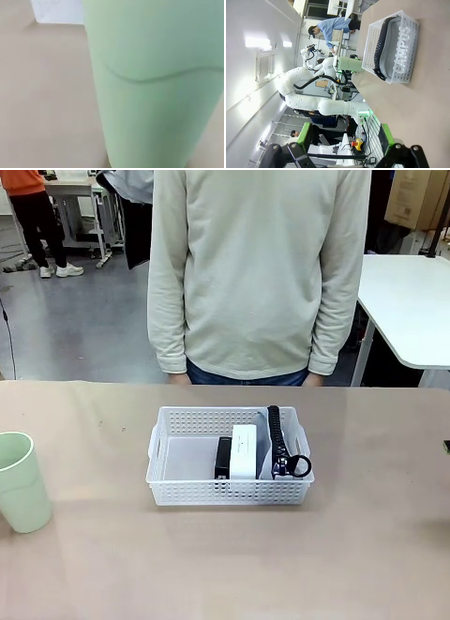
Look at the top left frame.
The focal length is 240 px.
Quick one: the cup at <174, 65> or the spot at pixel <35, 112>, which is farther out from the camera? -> The spot at pixel <35, 112>
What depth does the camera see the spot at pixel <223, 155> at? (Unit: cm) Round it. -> 18 cm
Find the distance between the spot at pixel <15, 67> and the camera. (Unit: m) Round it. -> 0.29 m
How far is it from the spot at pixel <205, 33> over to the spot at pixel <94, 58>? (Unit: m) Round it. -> 0.05 m
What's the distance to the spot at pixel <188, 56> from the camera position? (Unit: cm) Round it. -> 8 cm
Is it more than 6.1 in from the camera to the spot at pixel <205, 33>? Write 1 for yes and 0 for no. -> 0
